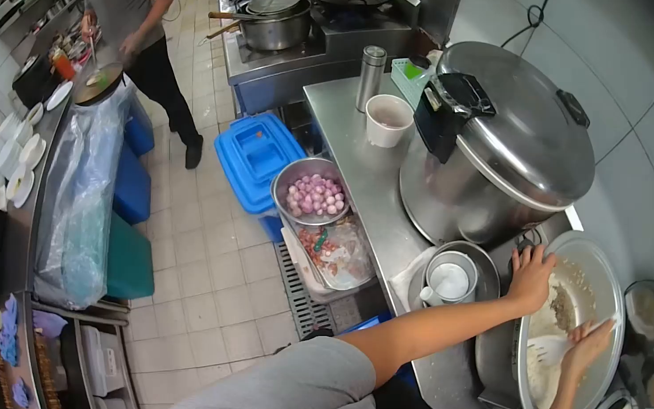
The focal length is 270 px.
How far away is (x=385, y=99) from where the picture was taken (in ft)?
2.421

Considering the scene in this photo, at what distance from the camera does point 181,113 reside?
5.171 feet

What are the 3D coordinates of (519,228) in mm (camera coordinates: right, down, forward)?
(396, 43, 456)

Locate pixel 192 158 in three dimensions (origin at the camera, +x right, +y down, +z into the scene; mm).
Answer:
(-934, -330, 1733)

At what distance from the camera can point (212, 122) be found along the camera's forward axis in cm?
197.6

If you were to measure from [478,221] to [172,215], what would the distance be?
5.680 feet

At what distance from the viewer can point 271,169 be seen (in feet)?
3.342

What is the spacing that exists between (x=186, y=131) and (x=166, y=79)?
0.412m

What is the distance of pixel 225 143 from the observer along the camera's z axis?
1139 millimetres

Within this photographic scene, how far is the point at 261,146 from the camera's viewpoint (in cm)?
109.8

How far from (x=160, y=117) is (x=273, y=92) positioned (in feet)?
4.585

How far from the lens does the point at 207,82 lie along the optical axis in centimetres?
220.4

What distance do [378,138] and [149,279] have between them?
1.540m

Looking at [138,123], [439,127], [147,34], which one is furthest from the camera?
[138,123]

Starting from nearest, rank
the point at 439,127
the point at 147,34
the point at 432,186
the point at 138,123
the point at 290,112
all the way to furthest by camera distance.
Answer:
1. the point at 439,127
2. the point at 432,186
3. the point at 147,34
4. the point at 290,112
5. the point at 138,123

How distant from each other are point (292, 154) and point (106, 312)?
4.597ft

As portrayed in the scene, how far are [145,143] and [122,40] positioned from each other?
3.353 feet

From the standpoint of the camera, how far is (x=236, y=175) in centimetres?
103.5

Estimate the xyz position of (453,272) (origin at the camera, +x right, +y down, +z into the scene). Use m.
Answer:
(0.285, 0.148, 0.551)

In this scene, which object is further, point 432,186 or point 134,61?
point 134,61

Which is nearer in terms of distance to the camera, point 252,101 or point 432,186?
point 432,186

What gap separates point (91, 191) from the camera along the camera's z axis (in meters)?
0.961
